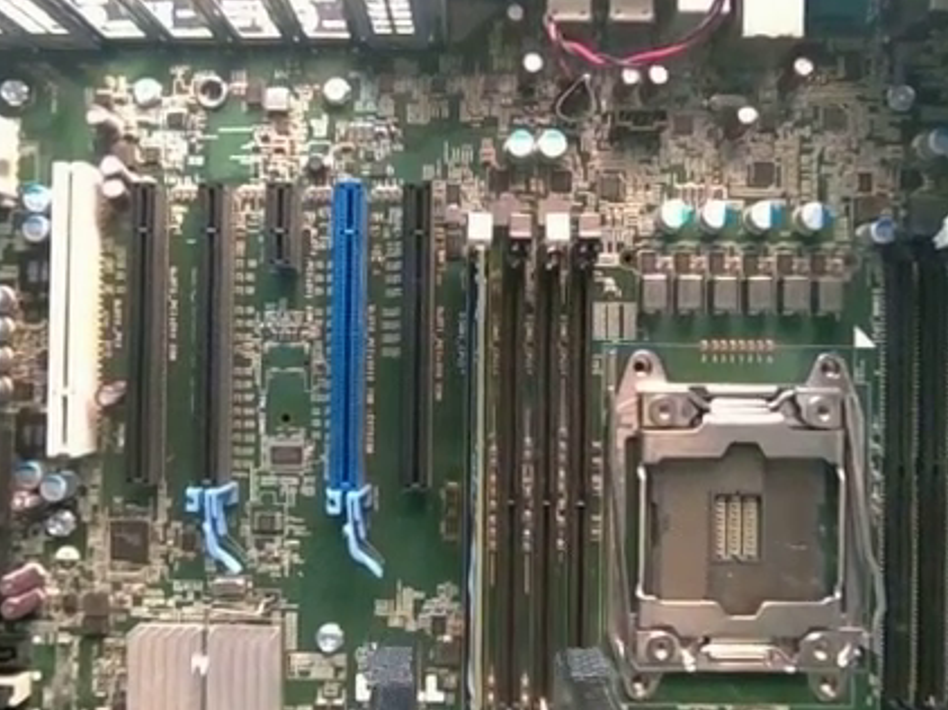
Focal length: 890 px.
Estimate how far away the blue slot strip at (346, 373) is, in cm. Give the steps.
Real size ≈ 11.0 cm
Edge pixels: (338, 183), (354, 559)
Size in the image = √((354 - 338)² + (559 - 183)²) = 376 px
Distance from the camera = focal length · real size / size in the image = 890 · 11.0 / 376 = 26.0 cm
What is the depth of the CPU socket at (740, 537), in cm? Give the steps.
Real size ≈ 8.5 cm
Edge pixels: (737, 672), (744, 386)
Size in the image = √((744 - 737)² + (672 - 386)²) = 286 px
Distance from the camera = focal length · real size / size in the image = 890 · 8.5 / 286 = 26.5 cm
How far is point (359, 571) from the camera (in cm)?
27.1
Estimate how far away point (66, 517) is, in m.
0.27
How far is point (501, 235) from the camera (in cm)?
26.8
